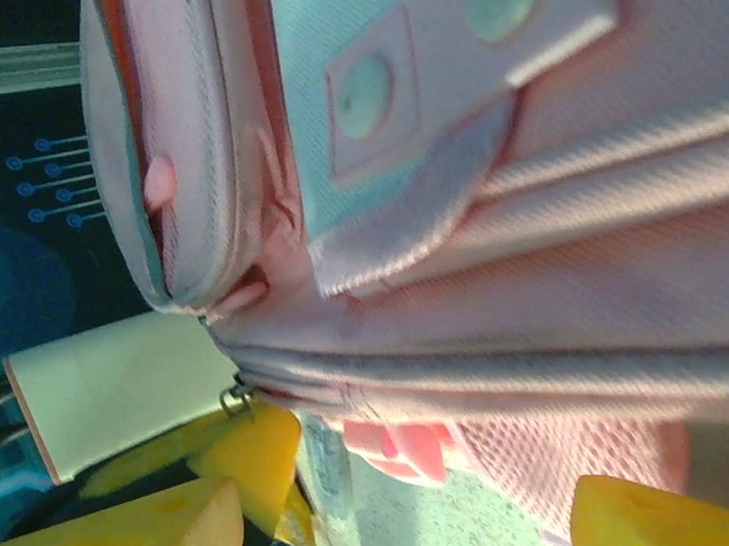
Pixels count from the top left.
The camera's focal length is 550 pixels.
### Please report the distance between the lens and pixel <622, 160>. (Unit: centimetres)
6.1 cm.

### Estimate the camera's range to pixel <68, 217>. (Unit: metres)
0.750 m.

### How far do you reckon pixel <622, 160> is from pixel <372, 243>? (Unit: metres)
0.045 m.

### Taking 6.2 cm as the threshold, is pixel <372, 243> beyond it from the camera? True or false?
True.

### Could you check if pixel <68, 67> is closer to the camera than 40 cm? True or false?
False.

